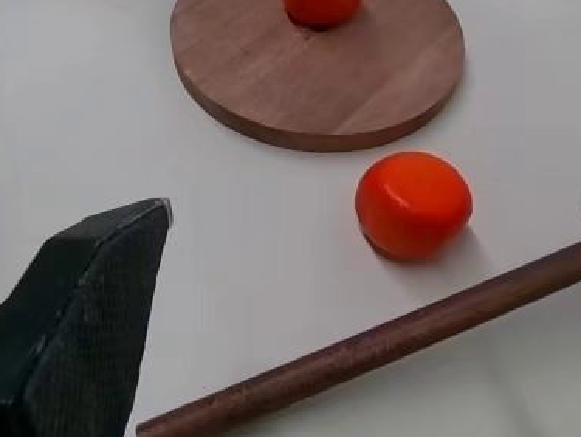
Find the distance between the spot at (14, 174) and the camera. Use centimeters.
Approximately 24.3 cm.
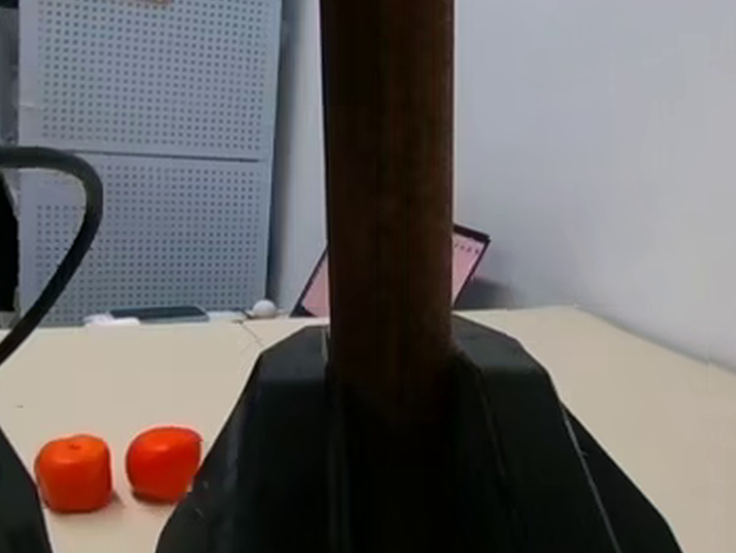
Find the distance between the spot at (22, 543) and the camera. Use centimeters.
Approximately 16.5 cm.
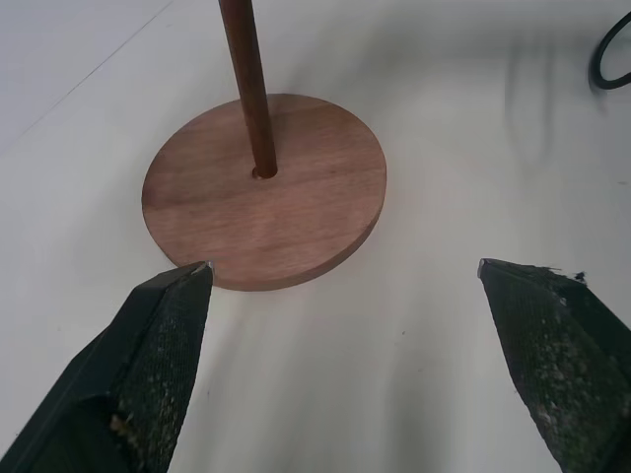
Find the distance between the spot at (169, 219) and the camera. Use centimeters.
Approximately 21.0 cm.
